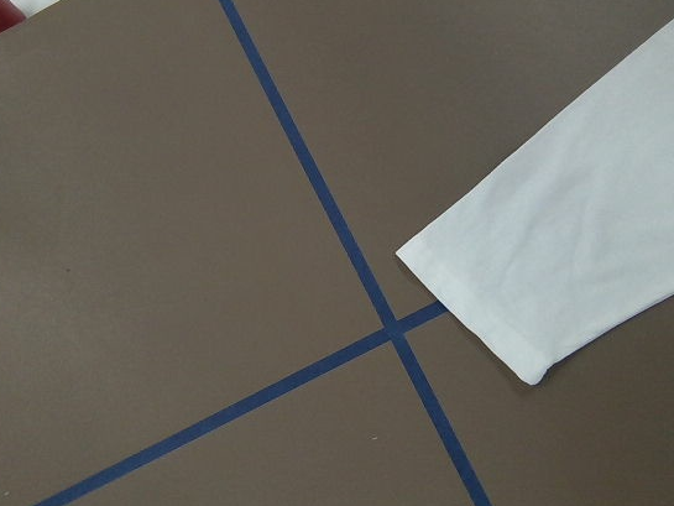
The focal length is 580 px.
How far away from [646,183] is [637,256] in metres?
0.05

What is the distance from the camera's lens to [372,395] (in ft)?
1.33

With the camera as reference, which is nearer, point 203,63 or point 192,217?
point 192,217

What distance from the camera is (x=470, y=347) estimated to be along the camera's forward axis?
40.2 cm

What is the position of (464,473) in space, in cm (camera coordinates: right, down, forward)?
(8.5, 14.8, 38.4)

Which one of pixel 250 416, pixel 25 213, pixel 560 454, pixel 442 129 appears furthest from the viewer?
pixel 25 213

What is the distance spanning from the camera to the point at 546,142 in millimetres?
426

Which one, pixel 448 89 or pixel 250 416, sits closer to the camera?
pixel 250 416

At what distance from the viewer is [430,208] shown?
1.405ft

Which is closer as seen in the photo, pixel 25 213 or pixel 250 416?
pixel 250 416

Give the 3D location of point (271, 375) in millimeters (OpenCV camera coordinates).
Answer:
(-48, 89, 418)

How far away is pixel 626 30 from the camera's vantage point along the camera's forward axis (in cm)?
43.7

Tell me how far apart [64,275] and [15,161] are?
0.12 m

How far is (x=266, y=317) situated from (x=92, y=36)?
300 millimetres

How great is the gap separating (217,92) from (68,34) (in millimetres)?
157

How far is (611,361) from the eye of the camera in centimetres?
38.6

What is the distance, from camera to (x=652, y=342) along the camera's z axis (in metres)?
0.39

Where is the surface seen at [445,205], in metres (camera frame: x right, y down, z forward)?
(0.081, -0.035, 0.427)

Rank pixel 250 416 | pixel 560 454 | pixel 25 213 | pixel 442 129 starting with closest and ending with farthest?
1. pixel 560 454
2. pixel 250 416
3. pixel 442 129
4. pixel 25 213

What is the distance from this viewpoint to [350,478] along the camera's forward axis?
394 mm

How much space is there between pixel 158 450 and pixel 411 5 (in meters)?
0.40

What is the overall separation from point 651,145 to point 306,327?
282mm

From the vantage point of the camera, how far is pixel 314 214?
0.44 meters
